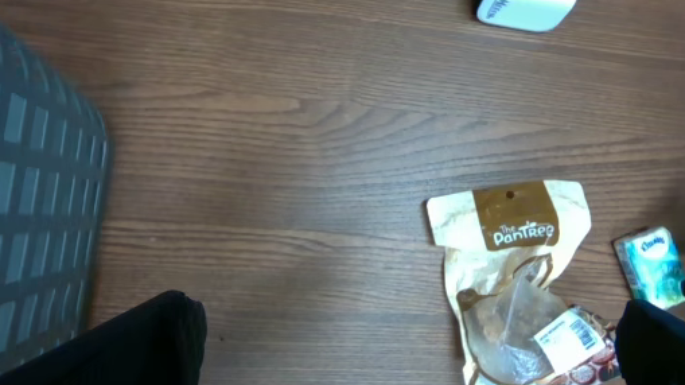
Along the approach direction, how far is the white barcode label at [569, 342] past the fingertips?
About 19.3 cm
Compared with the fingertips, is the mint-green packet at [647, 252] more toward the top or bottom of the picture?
Top
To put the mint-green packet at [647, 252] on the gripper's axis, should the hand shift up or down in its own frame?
Down
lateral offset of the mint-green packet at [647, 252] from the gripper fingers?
24.3 cm right
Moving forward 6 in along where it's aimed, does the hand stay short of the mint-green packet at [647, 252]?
Yes
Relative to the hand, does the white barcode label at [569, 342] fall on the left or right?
Right
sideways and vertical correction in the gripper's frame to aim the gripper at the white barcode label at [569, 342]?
13.9 cm right and 22.4 cm down
